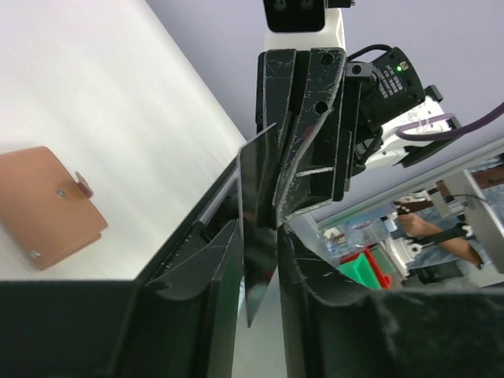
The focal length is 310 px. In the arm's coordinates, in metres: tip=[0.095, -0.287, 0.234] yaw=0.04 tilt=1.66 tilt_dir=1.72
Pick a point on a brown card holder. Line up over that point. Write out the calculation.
Brown card holder: pixel (48, 212)
Going straight down, the gripper lands at: (257, 229)
Gap right in the image ≈ -0.058 m
Gap up in the image ≈ 0.094 m
Image right, in the arm's axes = (cos(yaw), sin(yaw)) = (cos(0.04), sin(0.04)) = (0.999, 0.040)
Image up, in the arm's axes = (-sin(yaw), cos(yaw)) = (-0.040, 0.999)
Move = gap right × image right + gap up × image up = -0.058 × (0.999, 0.040) + 0.094 × (-0.040, 0.999) = (-0.062, 0.092) m
New position = tip + move = (0.095, -0.287) + (-0.062, 0.092) = (0.033, -0.195) m
Length of the move = √((-0.062)² + 0.092²) = 0.111 m
Lined up before moving (within 0.02 m)? 0.111 ≥ 0.02, so no
